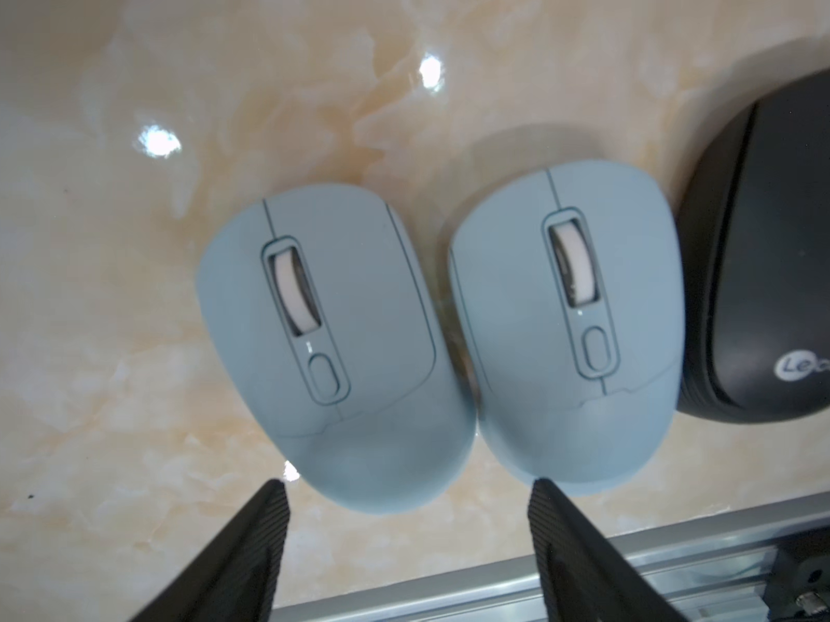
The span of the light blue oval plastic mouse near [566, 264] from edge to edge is 2 inches.
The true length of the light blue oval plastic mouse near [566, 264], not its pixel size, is 3 inches.
